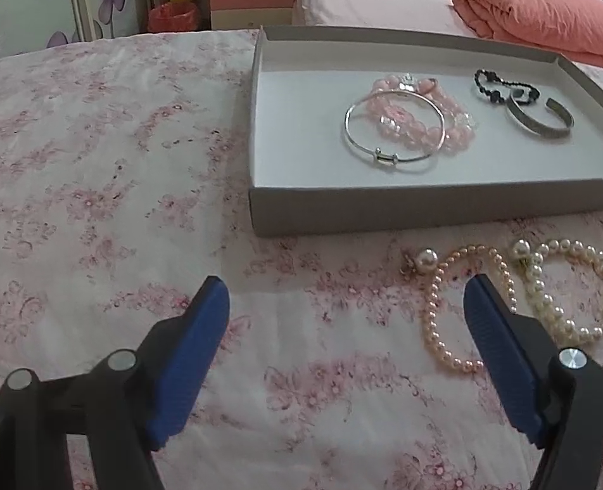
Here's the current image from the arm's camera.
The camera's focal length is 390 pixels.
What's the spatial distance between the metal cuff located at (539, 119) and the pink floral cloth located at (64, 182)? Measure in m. About 0.381 m, straight-line.
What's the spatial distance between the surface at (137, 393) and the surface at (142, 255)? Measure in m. About 0.132 m, straight-line.
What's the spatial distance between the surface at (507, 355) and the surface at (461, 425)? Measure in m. About 0.082 m, straight-line.
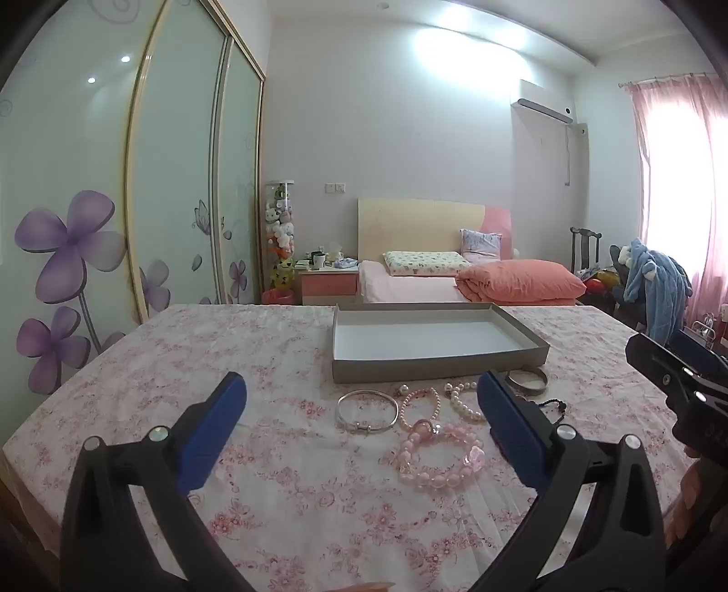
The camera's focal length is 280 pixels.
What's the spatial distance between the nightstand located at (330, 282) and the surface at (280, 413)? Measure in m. About 1.916 m, straight-line.
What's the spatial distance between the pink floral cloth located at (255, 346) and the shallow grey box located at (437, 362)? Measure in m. About 0.282 m, straight-line.
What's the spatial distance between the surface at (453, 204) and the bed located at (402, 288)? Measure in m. About 1.141 m, straight-line.
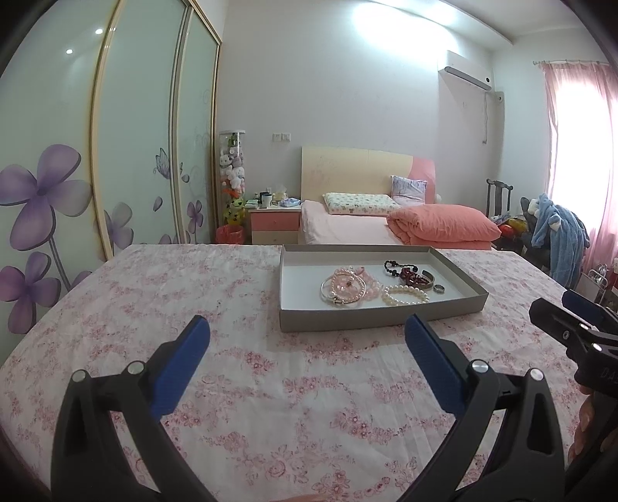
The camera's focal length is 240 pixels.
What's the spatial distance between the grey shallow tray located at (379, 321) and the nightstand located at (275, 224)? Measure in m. About 1.884 m, straight-line.
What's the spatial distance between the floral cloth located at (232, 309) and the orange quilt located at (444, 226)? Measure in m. About 1.318 m, straight-line.
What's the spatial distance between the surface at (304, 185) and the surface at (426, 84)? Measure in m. About 1.891 m, straight-line.
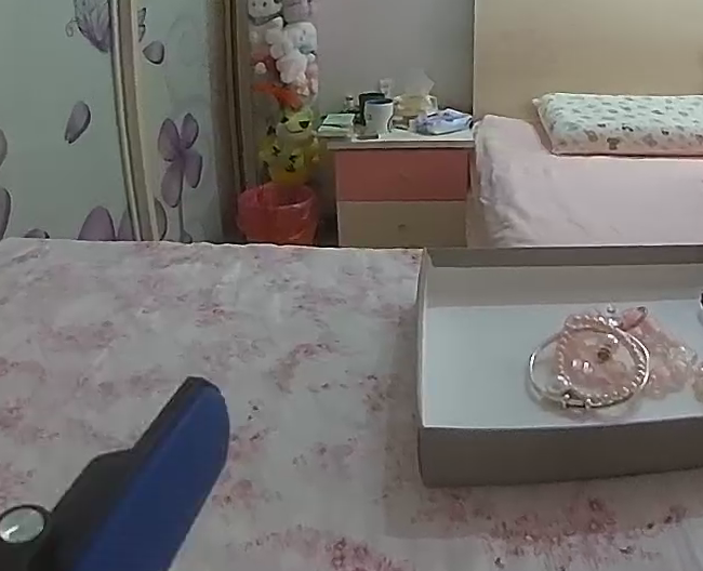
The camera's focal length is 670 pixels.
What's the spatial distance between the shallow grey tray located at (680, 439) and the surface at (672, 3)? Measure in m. About 2.258 m, straight-line.
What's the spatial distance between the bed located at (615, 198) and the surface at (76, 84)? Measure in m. About 1.306 m, straight-line.
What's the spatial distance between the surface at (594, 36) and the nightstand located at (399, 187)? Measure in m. About 0.880 m, straight-line.
